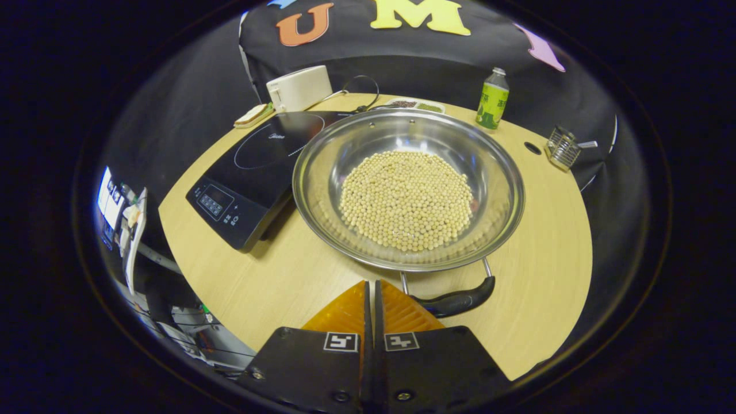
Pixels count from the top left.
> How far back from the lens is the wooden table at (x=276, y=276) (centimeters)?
around 21cm
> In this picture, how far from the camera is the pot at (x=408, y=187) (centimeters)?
around 25cm
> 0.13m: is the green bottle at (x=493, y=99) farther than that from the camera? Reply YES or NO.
YES
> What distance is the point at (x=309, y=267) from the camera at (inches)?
around 9in
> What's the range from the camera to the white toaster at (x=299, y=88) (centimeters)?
around 42cm
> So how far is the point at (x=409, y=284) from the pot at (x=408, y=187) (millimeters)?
around 147mm
